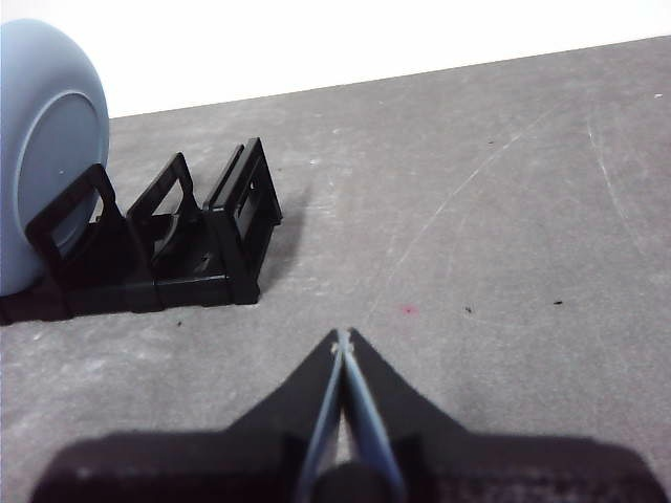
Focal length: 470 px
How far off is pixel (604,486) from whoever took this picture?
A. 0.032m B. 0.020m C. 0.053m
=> C
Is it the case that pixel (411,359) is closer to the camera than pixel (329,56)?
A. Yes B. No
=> A
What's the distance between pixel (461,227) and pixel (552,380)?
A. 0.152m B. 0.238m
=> A
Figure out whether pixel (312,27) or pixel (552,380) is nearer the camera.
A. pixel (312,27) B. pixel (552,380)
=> B
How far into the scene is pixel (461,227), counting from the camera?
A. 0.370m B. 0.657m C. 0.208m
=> A
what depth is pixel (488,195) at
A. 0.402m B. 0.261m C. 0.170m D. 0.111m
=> A
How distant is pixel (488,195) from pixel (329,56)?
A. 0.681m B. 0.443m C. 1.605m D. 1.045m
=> B
